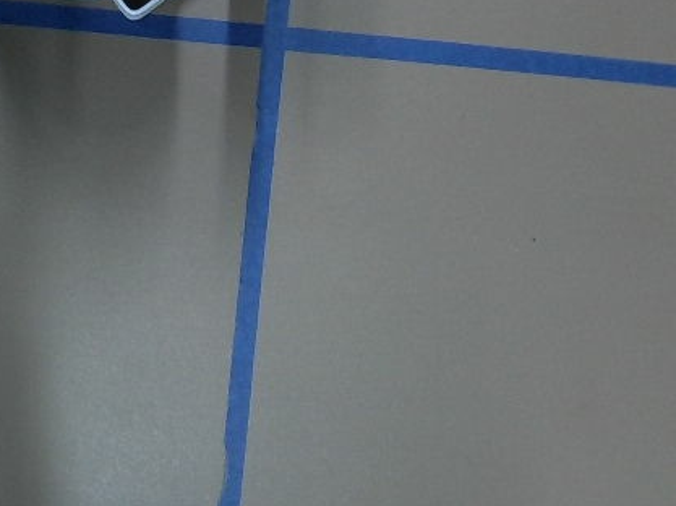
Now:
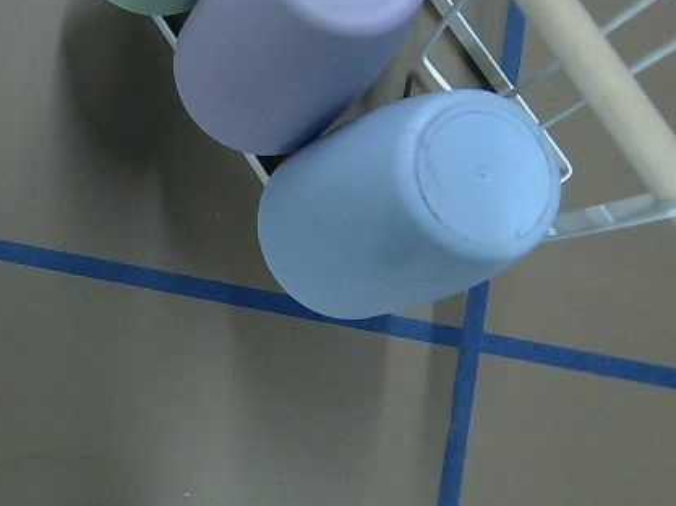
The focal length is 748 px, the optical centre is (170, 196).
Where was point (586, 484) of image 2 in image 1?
[406, 183]
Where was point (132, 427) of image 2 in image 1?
out of view
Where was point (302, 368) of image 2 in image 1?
[82, 89]
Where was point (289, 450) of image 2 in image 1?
[75, 180]
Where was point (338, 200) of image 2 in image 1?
out of view
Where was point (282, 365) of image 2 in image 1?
[59, 87]
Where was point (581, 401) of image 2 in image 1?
[399, 94]
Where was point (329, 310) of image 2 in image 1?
out of view
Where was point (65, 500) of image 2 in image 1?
out of view
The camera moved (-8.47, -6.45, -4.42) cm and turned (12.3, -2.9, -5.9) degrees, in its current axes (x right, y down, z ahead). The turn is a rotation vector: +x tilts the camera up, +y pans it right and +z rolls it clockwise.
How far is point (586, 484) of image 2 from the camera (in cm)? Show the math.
Same point in image 1: (406, 183)
Lens distortion: small
With the camera's turn undone = (406, 183) rotated by (-12.3, 2.9, 5.9) degrees = (446, 374)
Parallax in x = 446 − 586 = -140 px
Pixels from centre = 446 − 170 = 276 px
Depth = (focal length × move right − pixels from centre × move ahead) / parallax = (748 × (-8.47) − 276 × (-4.42)) / (-140) = (-6335.56 − (-1219.92)) / (-140) = -5115.64 / (-140) = 36.5 cm
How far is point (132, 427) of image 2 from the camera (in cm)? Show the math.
Same point in image 1: out of view, so can't triangulate
Depth ≈ 36.3 cm
